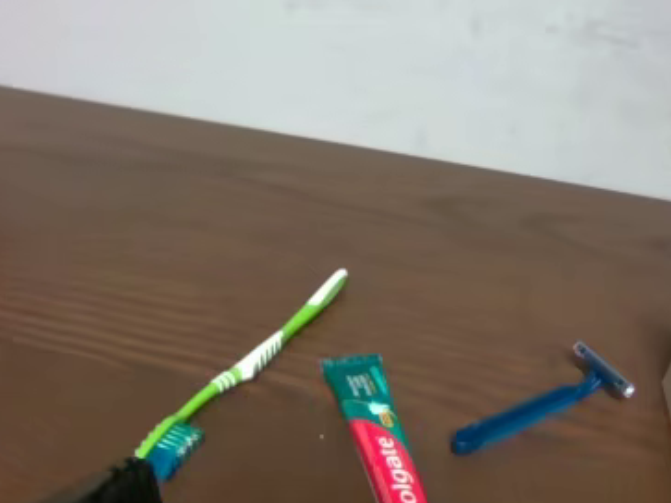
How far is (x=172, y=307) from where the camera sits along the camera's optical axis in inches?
15.20

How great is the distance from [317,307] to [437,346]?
78mm

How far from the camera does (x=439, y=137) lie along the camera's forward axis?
1.946 ft

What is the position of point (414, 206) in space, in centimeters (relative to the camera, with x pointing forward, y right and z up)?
(52.0, 7.0, 3.9)

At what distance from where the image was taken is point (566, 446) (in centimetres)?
29.9

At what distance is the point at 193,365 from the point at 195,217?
166 mm

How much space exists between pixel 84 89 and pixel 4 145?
0.127m

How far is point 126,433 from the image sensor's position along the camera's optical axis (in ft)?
0.992

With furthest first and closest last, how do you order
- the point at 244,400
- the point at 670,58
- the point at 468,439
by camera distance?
the point at 670,58 → the point at 244,400 → the point at 468,439

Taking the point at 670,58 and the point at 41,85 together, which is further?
the point at 41,85

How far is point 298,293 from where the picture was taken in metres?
0.405

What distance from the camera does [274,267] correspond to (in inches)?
16.88

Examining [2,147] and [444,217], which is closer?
[444,217]

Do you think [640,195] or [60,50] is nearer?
[640,195]

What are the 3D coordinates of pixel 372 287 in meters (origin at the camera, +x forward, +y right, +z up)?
(0.415, 0.027, -0.025)

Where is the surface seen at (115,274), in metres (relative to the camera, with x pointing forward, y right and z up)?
(0.414, -0.139, -0.015)

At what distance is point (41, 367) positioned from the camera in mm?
339

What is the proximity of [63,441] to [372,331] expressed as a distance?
171mm

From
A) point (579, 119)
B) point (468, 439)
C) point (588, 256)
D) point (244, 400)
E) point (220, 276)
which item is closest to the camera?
point (468, 439)

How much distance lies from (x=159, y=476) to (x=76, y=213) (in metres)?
0.262

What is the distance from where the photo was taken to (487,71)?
54.8 cm

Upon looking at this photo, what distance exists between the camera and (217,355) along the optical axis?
351mm

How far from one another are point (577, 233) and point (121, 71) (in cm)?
47.4
